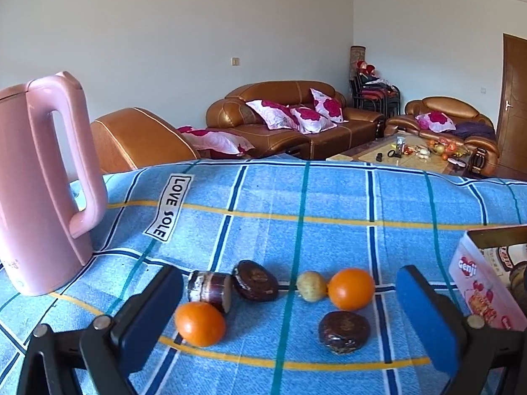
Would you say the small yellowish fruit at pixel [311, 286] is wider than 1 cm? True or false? True
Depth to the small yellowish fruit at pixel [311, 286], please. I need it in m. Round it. About 0.20 m
